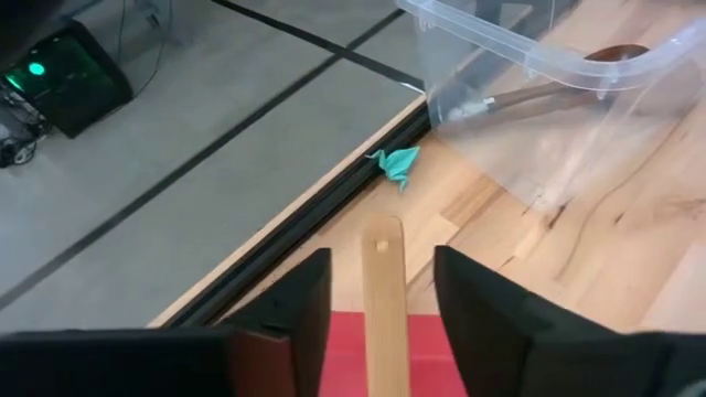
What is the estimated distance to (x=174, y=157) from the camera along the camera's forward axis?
1840 millimetres

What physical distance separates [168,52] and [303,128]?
1559 mm

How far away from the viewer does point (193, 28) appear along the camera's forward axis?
2.75m

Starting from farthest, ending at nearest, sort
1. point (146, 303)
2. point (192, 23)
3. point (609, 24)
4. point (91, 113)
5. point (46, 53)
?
point (192, 23) > point (91, 113) > point (46, 53) > point (146, 303) > point (609, 24)

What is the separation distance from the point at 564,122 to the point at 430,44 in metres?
0.11

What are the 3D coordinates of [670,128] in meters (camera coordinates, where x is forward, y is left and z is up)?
(0.310, -0.276, 0.065)

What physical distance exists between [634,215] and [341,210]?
23.6cm

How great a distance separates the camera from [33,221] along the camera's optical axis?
1.78 m

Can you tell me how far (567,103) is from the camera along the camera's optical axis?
215 millimetres

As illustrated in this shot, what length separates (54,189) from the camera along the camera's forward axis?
1.90 m

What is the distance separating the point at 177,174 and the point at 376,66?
117.5cm

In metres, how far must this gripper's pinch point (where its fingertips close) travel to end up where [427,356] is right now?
0.16

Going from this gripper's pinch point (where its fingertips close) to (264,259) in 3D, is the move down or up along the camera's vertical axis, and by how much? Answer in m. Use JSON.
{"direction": "down", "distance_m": 0.030}

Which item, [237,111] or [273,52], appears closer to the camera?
[237,111]

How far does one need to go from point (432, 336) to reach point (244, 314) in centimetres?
21.3

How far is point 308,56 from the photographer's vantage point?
214.4cm

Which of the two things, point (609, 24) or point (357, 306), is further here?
point (609, 24)

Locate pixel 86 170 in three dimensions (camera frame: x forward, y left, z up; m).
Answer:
(1.930, 1.466, 0.173)

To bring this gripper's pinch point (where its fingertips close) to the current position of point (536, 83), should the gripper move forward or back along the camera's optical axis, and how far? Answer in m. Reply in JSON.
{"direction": "forward", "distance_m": 0.104}

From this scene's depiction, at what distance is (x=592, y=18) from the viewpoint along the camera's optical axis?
41.1 cm

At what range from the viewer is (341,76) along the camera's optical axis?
76.78 inches

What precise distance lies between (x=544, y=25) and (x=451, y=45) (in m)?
0.26

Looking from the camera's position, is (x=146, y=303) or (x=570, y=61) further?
(x=146, y=303)

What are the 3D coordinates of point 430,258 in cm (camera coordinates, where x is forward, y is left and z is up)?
(28.7, -6.1, -4.5)

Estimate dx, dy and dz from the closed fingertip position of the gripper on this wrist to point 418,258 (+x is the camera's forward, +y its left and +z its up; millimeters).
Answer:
(180, -41, -27)

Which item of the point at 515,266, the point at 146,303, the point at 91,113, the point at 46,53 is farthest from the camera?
the point at 91,113

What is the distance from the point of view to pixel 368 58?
1.99 meters
